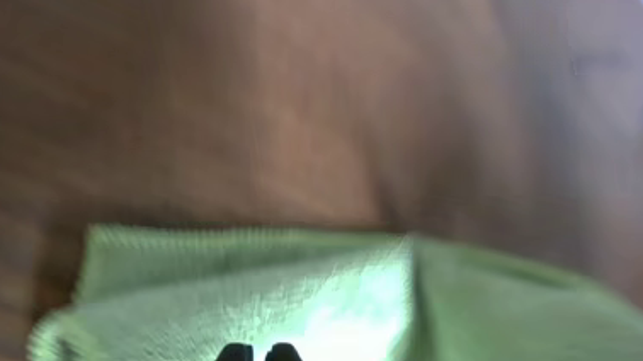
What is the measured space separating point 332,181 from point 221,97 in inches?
2.31

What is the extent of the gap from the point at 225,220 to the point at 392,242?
82 mm

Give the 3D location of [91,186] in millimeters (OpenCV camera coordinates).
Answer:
(-63, 2, 145)

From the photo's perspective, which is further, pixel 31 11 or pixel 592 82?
pixel 592 82

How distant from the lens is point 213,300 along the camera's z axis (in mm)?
167

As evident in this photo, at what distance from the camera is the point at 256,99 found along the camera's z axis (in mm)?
185

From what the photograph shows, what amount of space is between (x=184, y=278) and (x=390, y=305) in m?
0.091

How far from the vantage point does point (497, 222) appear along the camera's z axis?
306 millimetres

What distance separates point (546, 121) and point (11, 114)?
301 mm

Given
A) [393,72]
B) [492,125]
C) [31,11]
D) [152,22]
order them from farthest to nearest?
[492,125]
[393,72]
[152,22]
[31,11]

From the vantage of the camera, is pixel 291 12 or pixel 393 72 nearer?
pixel 291 12

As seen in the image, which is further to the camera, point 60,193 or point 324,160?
point 324,160

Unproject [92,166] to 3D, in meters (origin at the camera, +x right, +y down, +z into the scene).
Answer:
(-0.063, -0.004, 0.145)

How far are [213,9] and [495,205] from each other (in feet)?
0.635

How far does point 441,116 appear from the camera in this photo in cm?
26.5

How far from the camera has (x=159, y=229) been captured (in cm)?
16.0

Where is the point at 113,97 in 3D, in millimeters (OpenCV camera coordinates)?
(-58, -23, 148)

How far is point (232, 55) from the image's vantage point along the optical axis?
7.00 inches

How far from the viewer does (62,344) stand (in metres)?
0.134

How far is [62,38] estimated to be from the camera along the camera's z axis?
138 millimetres

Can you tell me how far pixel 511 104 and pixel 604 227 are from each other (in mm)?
159

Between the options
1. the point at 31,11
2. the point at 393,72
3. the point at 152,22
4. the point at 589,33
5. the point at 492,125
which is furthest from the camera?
the point at 589,33

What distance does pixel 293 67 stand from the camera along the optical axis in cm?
19.7
